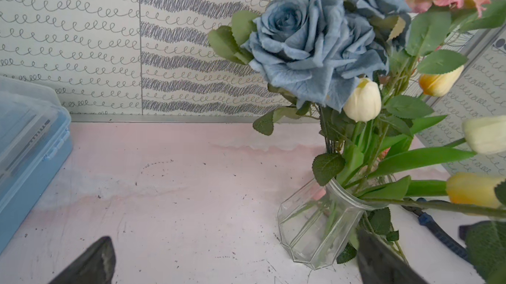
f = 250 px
Prompt: Distance from the end of the fingers to the green stem at column 485, row 211, please. Round it.
Response: 16 cm

Prompt: Do I correct left or right to get aligned with the vase?
Response: right

Prompt: How far to go forward till I'm level with the vase? Round it.
Response: 18 cm

